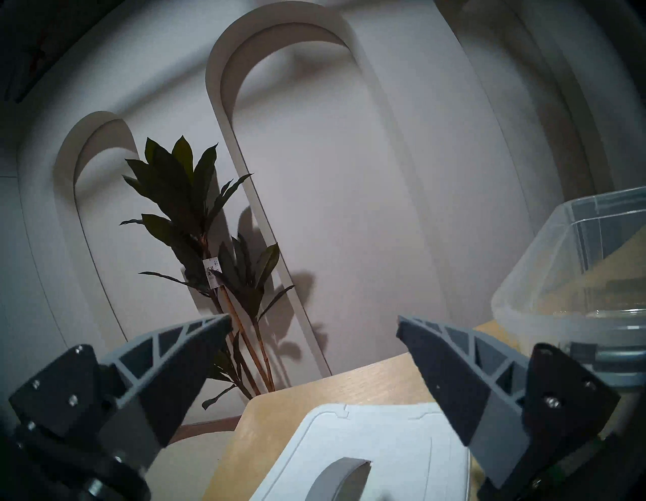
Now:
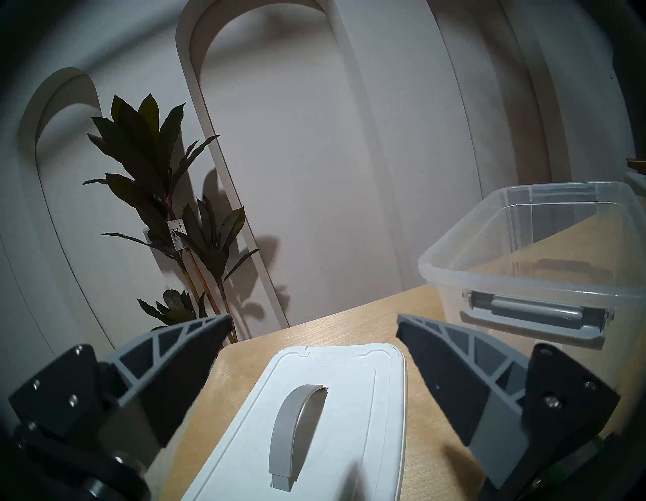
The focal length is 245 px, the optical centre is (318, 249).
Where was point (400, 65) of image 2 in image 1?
[427, 89]
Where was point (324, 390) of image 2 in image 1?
[367, 465]
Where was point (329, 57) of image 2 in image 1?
[356, 90]
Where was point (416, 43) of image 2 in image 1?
[441, 65]
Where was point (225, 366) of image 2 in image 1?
[253, 422]
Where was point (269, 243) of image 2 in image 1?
[304, 279]
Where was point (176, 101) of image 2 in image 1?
[209, 142]
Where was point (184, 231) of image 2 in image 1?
[219, 270]
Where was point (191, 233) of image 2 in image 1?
[226, 271]
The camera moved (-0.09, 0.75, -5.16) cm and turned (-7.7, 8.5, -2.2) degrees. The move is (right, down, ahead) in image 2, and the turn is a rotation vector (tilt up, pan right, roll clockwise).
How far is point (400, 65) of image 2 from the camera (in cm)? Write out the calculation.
Same point in image 1: (427, 89)
Lens distortion: too large to triangulate
Depth ≈ 108.6 cm
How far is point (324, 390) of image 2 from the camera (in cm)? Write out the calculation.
Same point in image 1: (367, 465)
Lens distortion: too large to triangulate
Depth ≈ 30.0 cm
